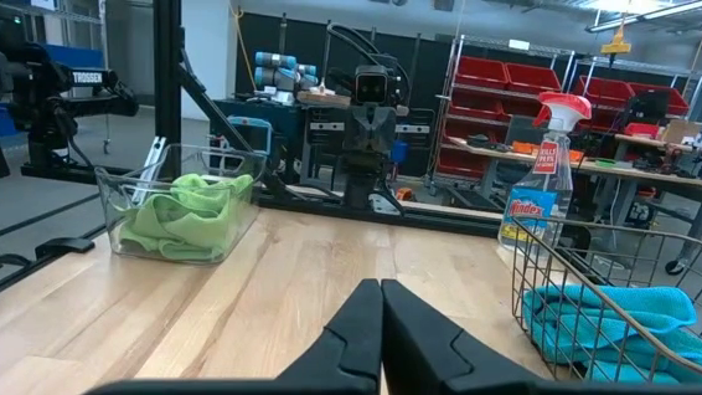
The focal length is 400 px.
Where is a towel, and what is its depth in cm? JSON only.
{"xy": [182, 225], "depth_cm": 48.8}
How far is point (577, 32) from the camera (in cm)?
382.7
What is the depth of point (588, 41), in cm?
383.9
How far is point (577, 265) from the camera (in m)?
0.654
